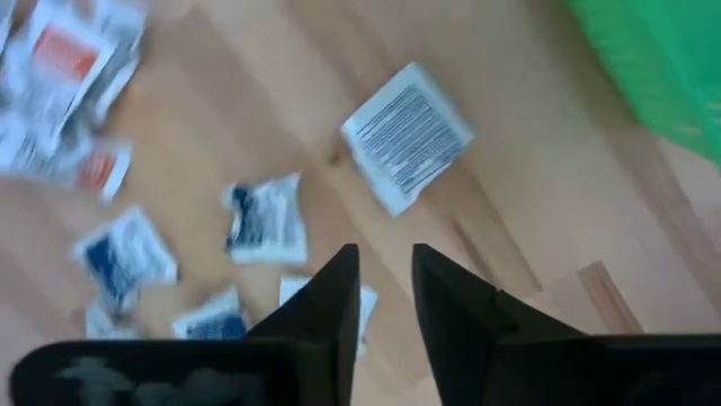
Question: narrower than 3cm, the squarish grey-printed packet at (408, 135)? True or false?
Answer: False

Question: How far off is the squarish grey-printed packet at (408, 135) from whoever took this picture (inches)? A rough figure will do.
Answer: 7in

